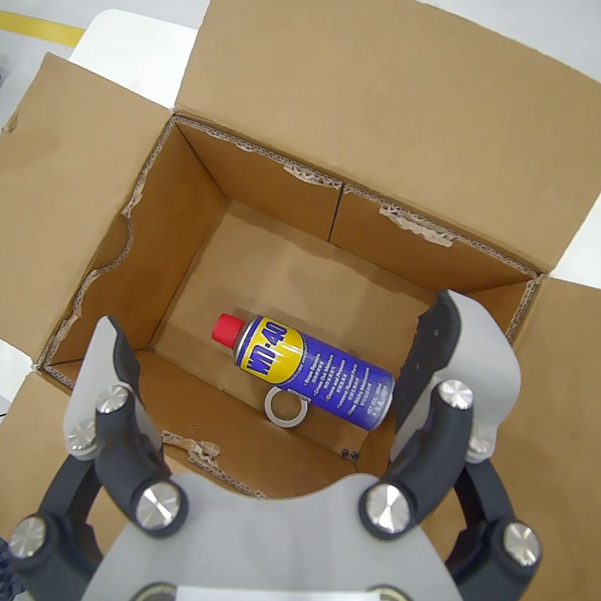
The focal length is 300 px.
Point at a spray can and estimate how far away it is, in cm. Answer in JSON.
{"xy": [351, 388], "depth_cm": 29.6}
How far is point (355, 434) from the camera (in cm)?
35.7
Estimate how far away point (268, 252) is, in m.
0.377
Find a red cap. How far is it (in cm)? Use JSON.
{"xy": [227, 328], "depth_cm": 32.4}
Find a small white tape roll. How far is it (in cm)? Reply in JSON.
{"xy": [300, 416], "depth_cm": 34.5}
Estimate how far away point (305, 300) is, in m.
0.370
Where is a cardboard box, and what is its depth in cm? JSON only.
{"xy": [356, 151], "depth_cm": 21.0}
